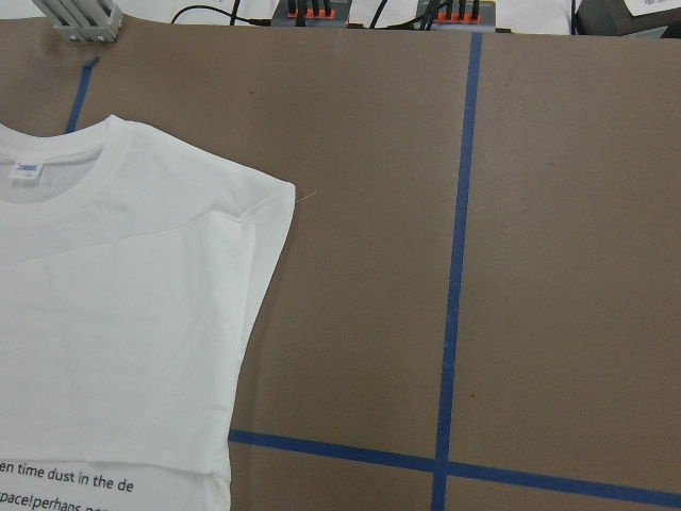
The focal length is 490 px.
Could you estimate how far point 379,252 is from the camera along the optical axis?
17.14 inches

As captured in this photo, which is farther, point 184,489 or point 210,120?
point 210,120

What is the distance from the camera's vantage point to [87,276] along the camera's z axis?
18.03 inches

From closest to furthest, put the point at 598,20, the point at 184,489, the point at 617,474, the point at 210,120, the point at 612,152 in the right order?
the point at 617,474 → the point at 184,489 → the point at 612,152 → the point at 210,120 → the point at 598,20

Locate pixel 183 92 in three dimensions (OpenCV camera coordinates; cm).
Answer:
(-16.2, -16.6, 50.4)

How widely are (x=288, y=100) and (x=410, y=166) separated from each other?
140 mm

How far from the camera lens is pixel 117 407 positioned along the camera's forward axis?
1.373 feet

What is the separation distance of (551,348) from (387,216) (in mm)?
175

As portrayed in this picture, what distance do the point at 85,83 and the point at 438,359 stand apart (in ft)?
1.494

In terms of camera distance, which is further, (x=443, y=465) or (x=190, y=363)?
(x=190, y=363)

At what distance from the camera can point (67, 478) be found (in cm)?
40.7

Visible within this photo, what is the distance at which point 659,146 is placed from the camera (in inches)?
17.05

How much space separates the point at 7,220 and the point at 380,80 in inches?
15.45

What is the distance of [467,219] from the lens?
0.434 m

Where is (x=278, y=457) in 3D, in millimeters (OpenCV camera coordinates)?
(-51, 164, 397)

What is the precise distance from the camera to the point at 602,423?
0.378 metres

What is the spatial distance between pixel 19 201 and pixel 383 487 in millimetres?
437

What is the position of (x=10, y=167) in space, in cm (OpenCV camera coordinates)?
(-33.9, -8.8, 50.1)

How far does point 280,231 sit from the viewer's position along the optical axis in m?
0.448

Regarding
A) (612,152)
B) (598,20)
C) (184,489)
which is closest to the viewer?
(184,489)

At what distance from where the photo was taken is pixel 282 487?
0.391 metres

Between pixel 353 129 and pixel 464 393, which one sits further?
pixel 353 129

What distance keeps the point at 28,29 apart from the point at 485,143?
51.5cm
